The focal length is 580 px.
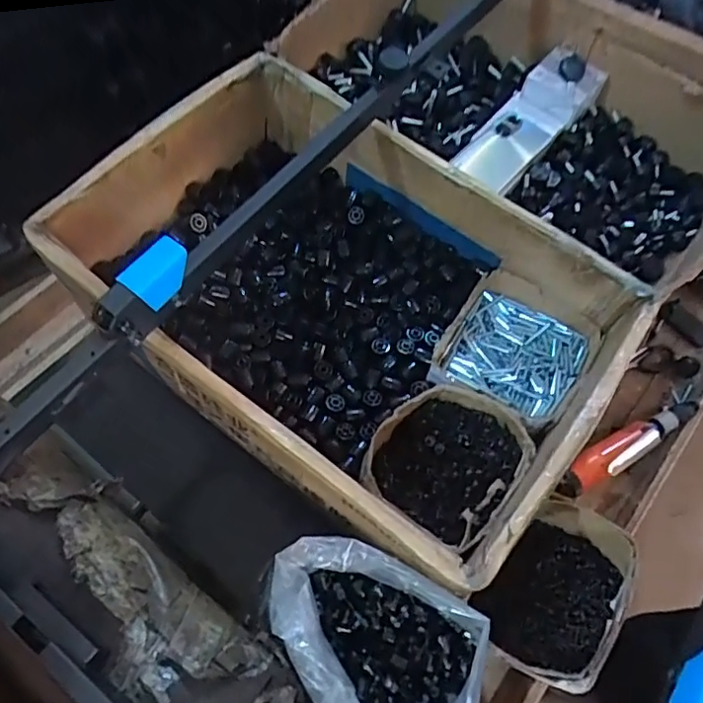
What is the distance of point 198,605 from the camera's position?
44.3 centimetres

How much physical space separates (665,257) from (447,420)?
37.4 centimetres

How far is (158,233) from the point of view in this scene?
710 millimetres

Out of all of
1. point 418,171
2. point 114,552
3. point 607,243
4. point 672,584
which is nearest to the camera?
point 114,552

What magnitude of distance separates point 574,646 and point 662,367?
383 millimetres

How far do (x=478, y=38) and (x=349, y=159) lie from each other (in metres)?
0.412

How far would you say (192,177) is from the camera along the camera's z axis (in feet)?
2.396

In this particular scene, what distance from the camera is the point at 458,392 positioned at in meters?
0.597

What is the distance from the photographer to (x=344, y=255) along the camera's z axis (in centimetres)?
70.5

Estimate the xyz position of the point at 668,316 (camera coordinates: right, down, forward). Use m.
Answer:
(0.433, -0.048, 0.788)

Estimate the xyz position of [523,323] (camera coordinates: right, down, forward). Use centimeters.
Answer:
(20.4, -3.3, 68.4)

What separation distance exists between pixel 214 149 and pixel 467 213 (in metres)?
0.334

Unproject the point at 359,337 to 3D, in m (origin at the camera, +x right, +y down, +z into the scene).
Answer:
(0.010, -0.017, 0.682)

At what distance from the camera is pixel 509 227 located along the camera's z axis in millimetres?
618

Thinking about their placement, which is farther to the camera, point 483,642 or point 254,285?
point 254,285

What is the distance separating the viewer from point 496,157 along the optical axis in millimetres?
839

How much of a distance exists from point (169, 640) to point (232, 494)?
0.280 m

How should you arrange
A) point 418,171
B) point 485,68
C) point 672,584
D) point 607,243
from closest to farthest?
point 418,171 < point 607,243 < point 485,68 < point 672,584

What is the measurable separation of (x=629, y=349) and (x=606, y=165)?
384 mm

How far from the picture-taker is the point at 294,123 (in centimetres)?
74.9

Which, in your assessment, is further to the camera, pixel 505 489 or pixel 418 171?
pixel 418 171

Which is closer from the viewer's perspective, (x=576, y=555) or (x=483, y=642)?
(x=483, y=642)

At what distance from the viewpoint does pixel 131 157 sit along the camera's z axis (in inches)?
23.75
